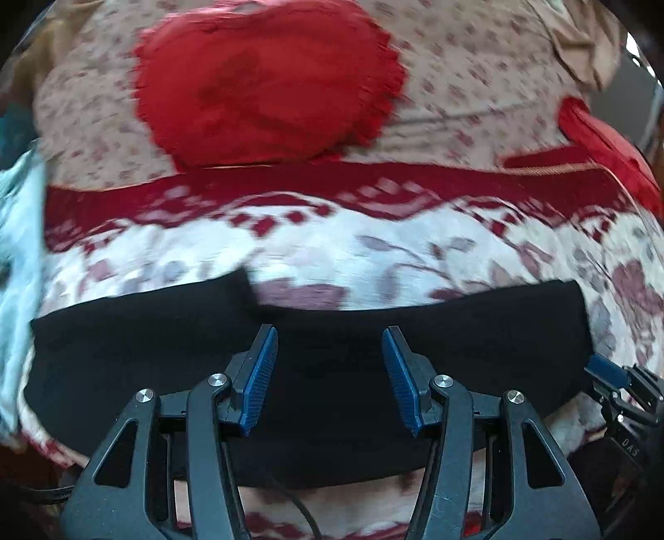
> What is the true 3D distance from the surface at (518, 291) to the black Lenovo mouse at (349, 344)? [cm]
No black Lenovo mouse visible
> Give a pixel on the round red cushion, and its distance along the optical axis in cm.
(266, 87), 26.2 cm
